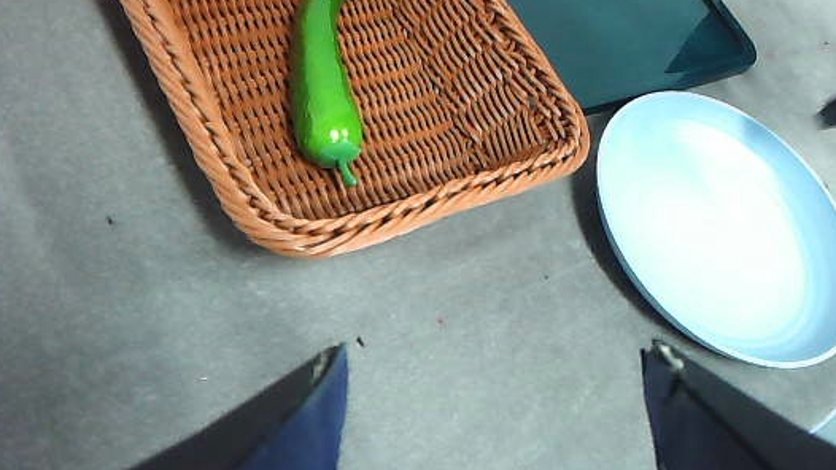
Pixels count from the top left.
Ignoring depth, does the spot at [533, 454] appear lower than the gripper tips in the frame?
yes
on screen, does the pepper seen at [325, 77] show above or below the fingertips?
above
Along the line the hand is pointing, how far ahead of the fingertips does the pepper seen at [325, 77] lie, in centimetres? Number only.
24.8
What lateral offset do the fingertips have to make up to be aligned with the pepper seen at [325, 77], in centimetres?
8.6 to the left
